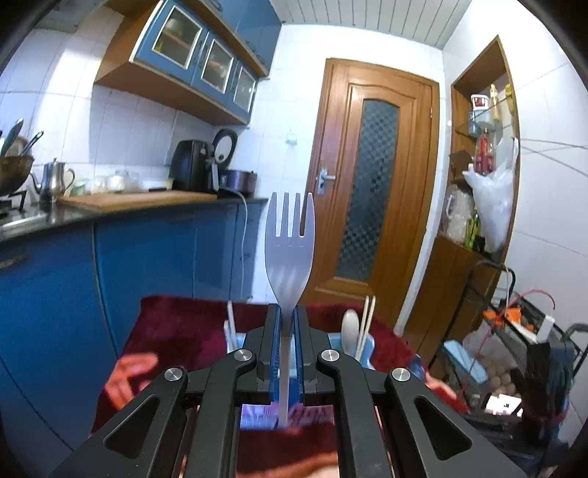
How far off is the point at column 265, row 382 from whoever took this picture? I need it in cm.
From where the picture was taken, the point at column 265, row 382 is about 6.8 centimeters away.
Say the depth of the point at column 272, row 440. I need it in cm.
Measured from the camera, the point at column 272, row 440 is 21.1 centimeters away.
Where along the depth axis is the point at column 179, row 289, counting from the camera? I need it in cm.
From the lens, the point at column 179, row 289 is about 84.0 centimeters away.
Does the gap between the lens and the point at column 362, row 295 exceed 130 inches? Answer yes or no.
No
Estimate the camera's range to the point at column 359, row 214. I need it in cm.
From the viewpoint of this photo, the point at column 359, row 214 is 145.3 centimeters away.
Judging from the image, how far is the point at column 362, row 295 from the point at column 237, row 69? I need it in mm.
Between the point at column 362, row 295 and the point at column 237, row 69, the distance is 1761 millimeters.
